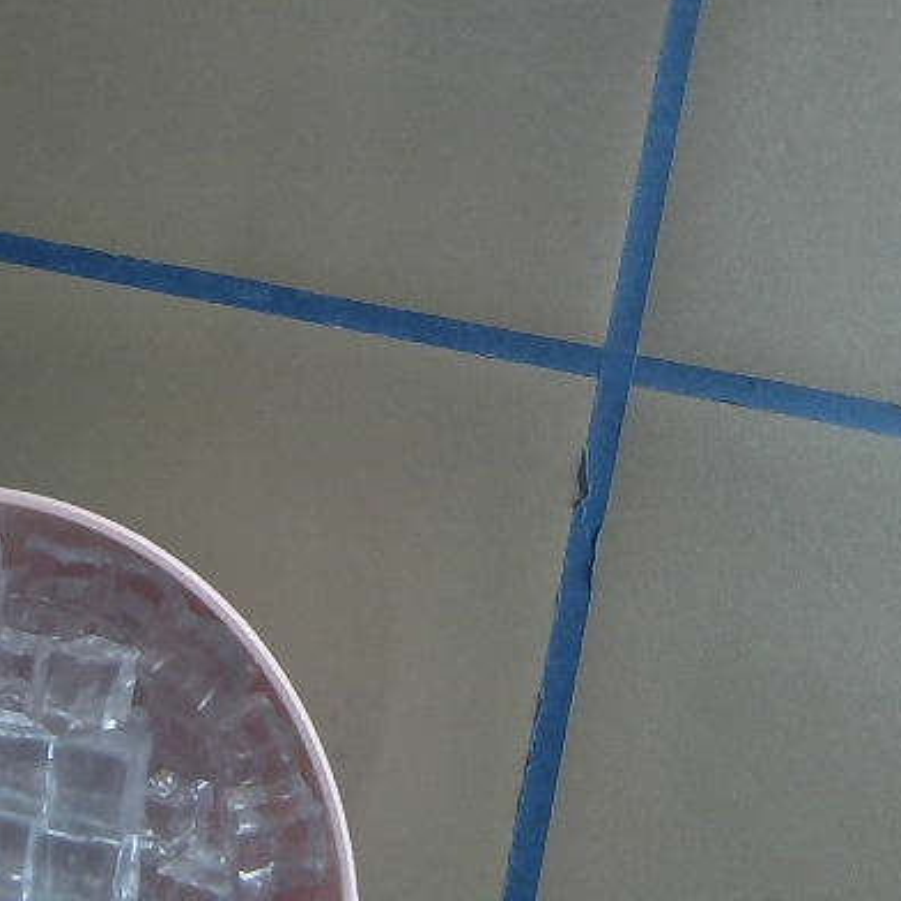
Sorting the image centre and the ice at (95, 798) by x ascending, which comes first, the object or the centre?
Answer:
the object
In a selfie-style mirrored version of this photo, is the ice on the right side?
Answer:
yes
